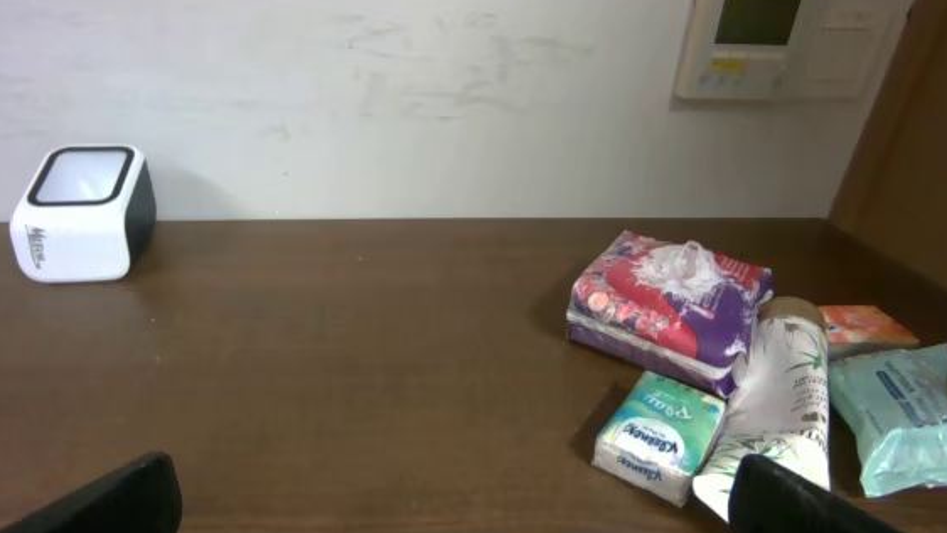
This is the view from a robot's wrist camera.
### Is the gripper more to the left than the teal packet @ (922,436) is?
yes

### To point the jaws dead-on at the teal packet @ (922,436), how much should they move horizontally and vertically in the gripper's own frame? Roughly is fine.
right 27 cm, down 13 cm

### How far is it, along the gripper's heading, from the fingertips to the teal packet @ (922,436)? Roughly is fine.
about 17 cm

